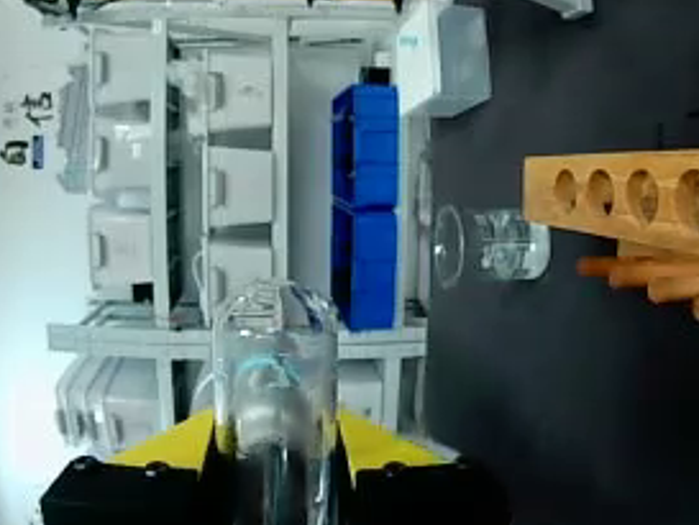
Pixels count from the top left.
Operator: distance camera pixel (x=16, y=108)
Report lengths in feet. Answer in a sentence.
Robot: Pixel (x=16, y=108) sits about 7 feet away.
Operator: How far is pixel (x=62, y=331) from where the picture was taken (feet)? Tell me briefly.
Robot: Around 6 feet.
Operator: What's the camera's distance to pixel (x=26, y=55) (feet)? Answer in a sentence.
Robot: The depth is 7 feet.
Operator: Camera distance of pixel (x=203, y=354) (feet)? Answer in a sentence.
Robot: I'd say 6 feet.
